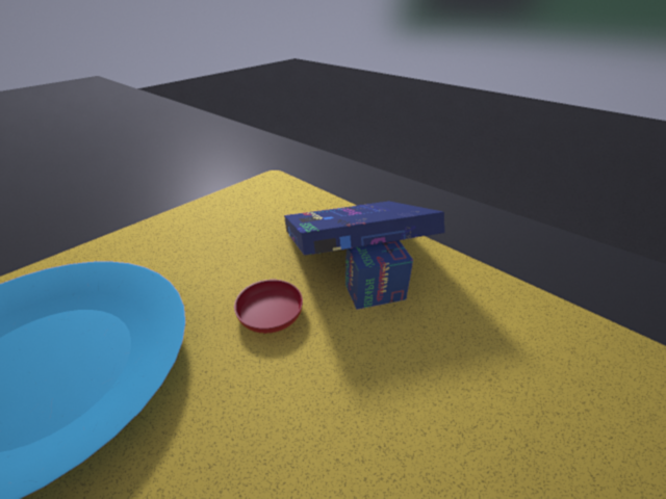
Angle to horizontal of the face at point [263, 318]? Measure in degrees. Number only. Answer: 0
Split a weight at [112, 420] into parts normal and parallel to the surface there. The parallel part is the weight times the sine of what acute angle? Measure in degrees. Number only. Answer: 26
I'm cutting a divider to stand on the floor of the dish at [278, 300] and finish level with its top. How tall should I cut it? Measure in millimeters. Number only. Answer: 11
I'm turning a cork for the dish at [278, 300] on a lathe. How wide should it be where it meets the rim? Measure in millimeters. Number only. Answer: 60
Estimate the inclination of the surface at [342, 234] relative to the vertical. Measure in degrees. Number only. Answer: 24
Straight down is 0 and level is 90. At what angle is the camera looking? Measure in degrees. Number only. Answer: 53
